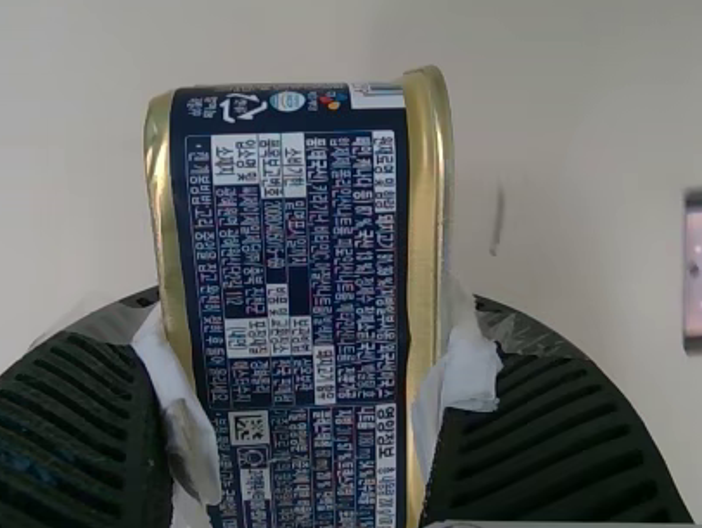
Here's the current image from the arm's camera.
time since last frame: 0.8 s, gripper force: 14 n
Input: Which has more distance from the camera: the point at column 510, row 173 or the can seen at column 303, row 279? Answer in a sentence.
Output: Out of the can seen at column 303, row 279 and the point at column 510, row 173, the one further from the camera is the point at column 510, row 173.
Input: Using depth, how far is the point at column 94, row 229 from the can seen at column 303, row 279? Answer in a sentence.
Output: Between the point at column 94, row 229 and the can seen at column 303, row 279, the distance is 0.15 m.
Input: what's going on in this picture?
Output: a gripper with black ridged fingers is holding a dark blue and gold can covered in small printed text, in front of a plain pale surface.
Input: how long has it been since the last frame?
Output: 0.8 s
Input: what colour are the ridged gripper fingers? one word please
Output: black
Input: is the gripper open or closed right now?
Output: it's closed around the thing it's holding.
